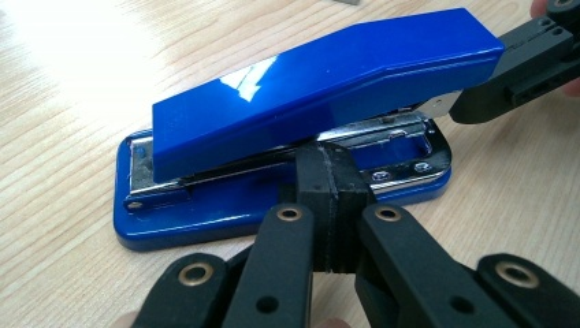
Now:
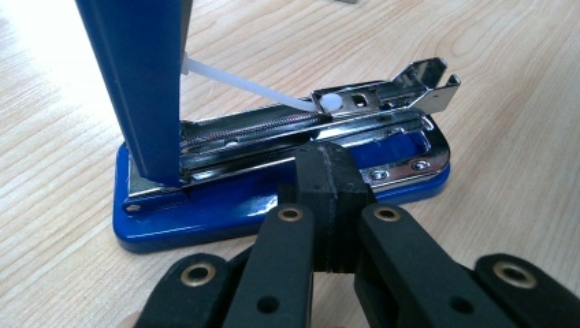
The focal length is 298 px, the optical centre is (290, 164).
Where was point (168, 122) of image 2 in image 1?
moved
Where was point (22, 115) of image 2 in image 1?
[20, 109]
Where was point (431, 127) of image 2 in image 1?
[433, 131]
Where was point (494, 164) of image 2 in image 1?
[493, 168]
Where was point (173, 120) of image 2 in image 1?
moved
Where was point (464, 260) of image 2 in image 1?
[465, 261]
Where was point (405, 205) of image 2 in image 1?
[406, 206]
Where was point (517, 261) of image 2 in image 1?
on the gripper
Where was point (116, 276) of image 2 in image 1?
[116, 274]
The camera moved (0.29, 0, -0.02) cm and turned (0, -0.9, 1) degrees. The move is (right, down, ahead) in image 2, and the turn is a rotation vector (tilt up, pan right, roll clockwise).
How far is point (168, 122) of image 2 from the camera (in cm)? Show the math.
Same point in image 1: it moved, so can't triangulate
Depth ≈ 8.1 cm
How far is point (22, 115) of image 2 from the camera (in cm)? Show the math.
Same point in image 1: (20, 109)
Lens distortion: small
Without the rotation = (20, 109) rotated by (0, 0.9, -1) degrees = (28, 114)
Shift in x = 28 - 22 = 6 px, too small to triangulate
Depth ≈ 14.2 cm
